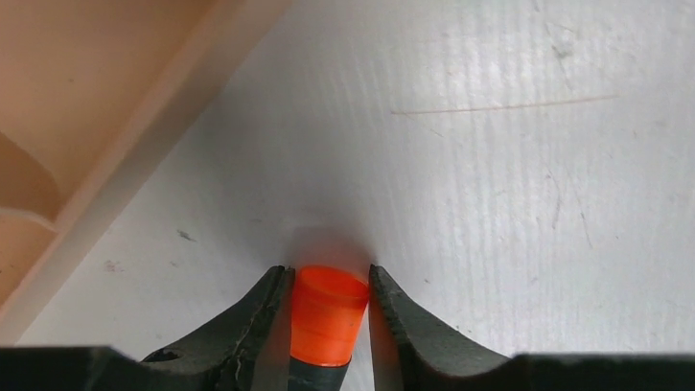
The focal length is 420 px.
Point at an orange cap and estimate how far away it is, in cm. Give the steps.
Pixel: (329, 294)
Opposite edges: (313, 364), (336, 269)
Span in the image = √((336 - 313)² + (364 - 269)²) = 98 px
Real span ≈ 3.3 cm
Depth = focal length · real span / span in the image = 420 · 3.3 / 98 = 14.1 cm
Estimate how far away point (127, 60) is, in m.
0.111
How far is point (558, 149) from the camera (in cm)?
12.8
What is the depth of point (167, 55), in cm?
11.2
